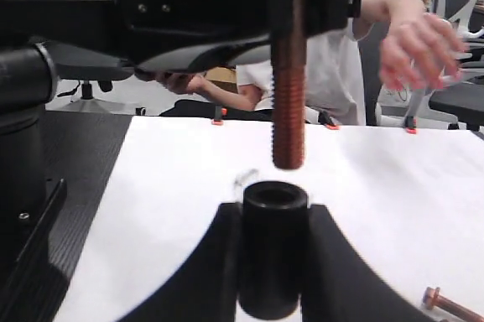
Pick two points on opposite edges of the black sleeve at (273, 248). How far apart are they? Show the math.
Physical size ≈ 3.8 cm
Edge pixels: (268, 320), (278, 181)
Size in the image = √((278 - 268)² + (320 - 181)²) = 139 px
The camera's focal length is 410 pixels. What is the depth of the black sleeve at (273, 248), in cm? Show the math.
Depth = focal length × physical size / size in the image = 410 × 3.8 / 139 = 11.2 cm
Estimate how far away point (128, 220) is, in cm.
39.8
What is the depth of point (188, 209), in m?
0.426
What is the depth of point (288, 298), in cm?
11.1
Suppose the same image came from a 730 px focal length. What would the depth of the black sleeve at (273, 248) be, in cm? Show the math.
Depth = focal length × physical size / size in the image = 730 × 3.8 / 139 = 20.0 cm
